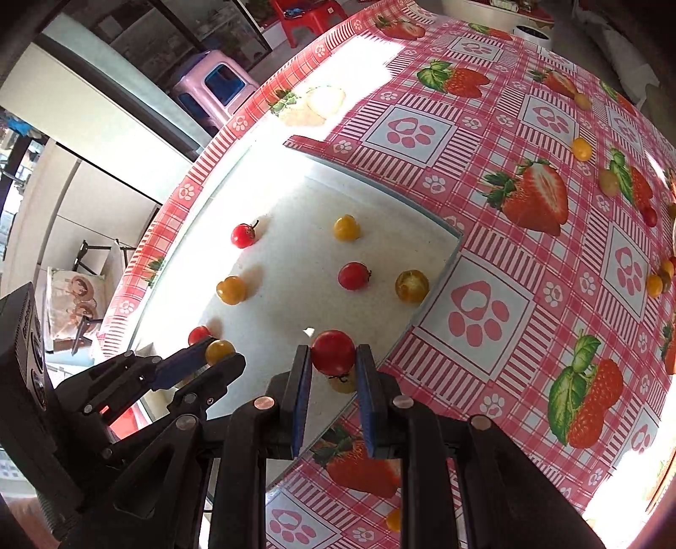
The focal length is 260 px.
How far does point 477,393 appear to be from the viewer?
14.6 cm

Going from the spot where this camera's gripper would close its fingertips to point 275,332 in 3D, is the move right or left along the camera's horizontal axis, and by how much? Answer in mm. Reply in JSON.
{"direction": "left", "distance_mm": 45}

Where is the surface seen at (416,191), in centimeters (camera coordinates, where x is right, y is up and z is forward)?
(6.8, 7.8, 19.2)

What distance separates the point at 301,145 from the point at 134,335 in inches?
10.74

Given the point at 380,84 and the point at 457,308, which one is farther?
the point at 380,84

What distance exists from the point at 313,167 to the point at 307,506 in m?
0.288

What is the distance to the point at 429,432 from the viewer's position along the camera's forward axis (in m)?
0.062

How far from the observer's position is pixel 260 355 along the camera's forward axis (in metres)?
0.199

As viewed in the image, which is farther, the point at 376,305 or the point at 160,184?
the point at 160,184

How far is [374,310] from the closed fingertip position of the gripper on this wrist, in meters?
0.062

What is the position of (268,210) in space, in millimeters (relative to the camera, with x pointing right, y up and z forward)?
(-58, 72, 227)

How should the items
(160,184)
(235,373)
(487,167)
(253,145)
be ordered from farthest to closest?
(160,184) → (253,145) → (487,167) → (235,373)

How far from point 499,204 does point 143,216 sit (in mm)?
1507

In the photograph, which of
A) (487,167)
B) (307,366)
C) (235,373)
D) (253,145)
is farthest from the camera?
(253,145)

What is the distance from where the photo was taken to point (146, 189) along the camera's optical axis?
1.001 m

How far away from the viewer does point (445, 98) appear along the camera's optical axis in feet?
0.662

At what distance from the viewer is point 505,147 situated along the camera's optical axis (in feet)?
0.565

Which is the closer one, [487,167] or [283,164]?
[487,167]

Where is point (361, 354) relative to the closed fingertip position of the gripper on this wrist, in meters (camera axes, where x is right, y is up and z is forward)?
(0.012, 0.008, -0.020)

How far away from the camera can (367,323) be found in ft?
0.586

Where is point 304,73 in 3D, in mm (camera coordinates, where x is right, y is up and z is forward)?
(-32, 260, 233)

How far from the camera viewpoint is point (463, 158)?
184 mm

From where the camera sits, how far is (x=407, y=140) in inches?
8.07

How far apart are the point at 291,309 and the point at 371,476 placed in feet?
0.472

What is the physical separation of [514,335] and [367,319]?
0.108 metres

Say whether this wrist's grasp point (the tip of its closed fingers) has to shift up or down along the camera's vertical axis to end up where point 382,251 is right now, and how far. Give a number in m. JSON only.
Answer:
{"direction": "up", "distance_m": 0.063}

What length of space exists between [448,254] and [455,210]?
4.0 centimetres
